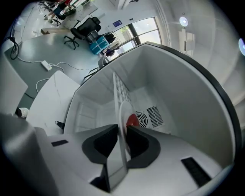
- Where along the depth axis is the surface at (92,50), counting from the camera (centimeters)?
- 226.8 centimeters
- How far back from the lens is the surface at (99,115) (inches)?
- 13.0 inches
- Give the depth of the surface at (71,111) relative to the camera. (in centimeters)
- 21.5 centimeters
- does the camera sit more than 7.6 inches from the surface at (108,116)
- Yes
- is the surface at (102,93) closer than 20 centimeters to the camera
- No
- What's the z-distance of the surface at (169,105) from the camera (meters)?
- 0.170 meters
